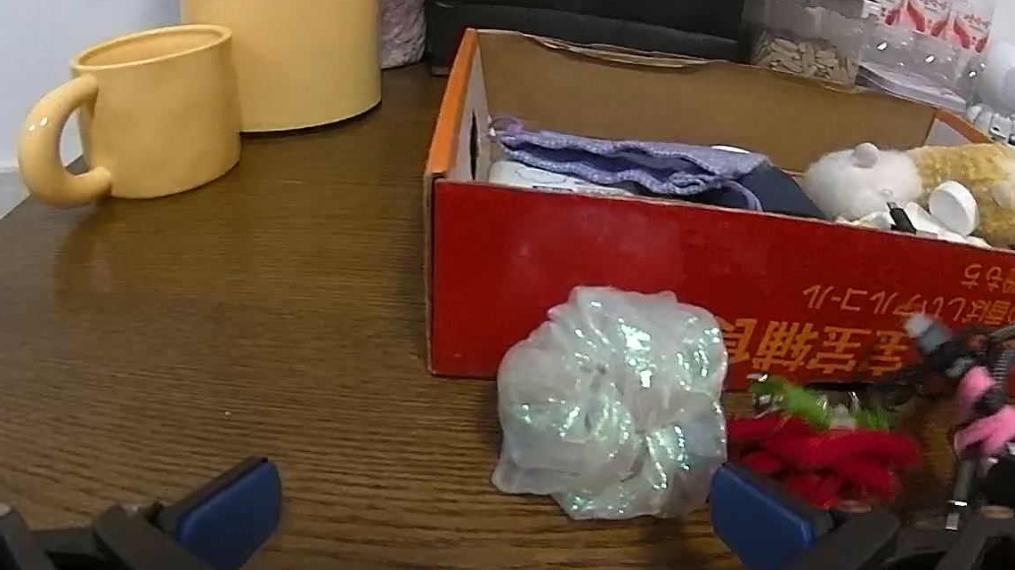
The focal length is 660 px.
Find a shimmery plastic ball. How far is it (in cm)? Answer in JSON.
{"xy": [613, 404], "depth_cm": 15.1}
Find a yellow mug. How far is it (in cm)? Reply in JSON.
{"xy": [141, 115], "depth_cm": 29.1}
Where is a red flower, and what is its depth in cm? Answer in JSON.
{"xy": [816, 453], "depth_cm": 15.1}
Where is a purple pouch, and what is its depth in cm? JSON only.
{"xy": [613, 164], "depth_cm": 25.0}
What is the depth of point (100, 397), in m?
0.196
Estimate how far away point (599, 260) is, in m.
0.188
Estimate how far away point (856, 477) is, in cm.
15.2
